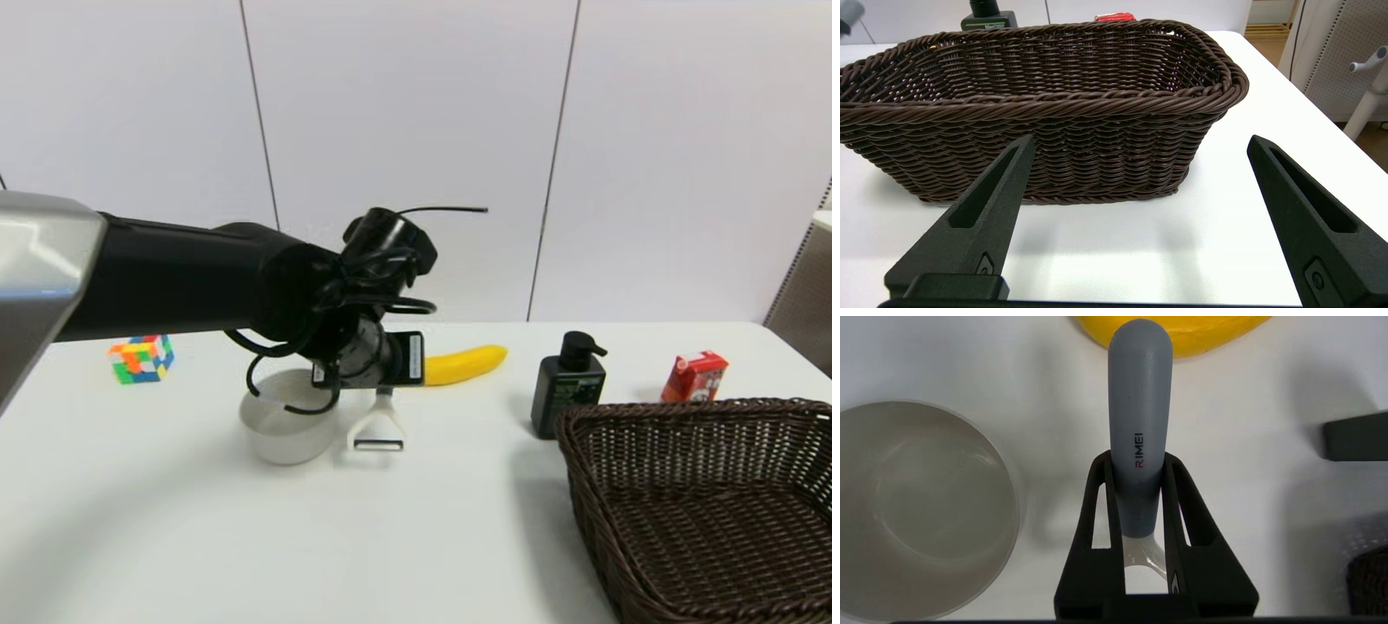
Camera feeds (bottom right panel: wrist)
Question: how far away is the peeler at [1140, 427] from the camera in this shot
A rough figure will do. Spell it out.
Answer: ten centimetres

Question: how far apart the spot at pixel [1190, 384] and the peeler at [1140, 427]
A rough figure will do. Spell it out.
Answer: fourteen centimetres

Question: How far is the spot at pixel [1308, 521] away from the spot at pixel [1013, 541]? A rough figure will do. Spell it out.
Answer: twenty-four centimetres

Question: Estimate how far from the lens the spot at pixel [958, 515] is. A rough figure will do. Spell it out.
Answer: nineteen centimetres

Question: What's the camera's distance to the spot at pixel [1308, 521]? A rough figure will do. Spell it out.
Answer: twenty-four centimetres

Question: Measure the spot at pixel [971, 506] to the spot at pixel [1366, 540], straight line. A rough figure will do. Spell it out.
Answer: thirty-three centimetres

